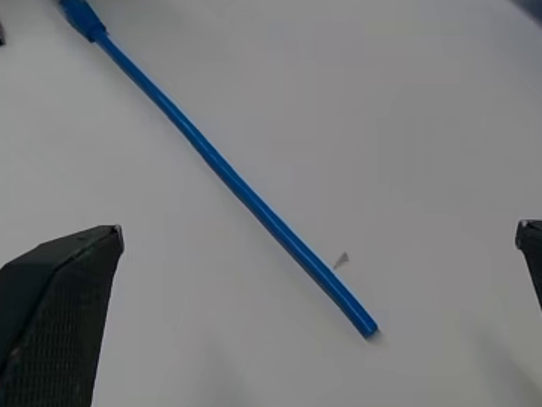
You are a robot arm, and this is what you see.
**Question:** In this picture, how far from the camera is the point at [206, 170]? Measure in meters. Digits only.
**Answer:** 0.214

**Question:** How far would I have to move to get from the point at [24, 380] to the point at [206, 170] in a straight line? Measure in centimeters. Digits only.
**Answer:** 15.3

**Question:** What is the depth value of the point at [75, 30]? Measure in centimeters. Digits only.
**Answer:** 26.2

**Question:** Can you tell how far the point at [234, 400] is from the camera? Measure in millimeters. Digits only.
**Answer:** 163

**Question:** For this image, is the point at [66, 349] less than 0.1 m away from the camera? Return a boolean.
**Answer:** true

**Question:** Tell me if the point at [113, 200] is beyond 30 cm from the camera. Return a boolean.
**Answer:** false

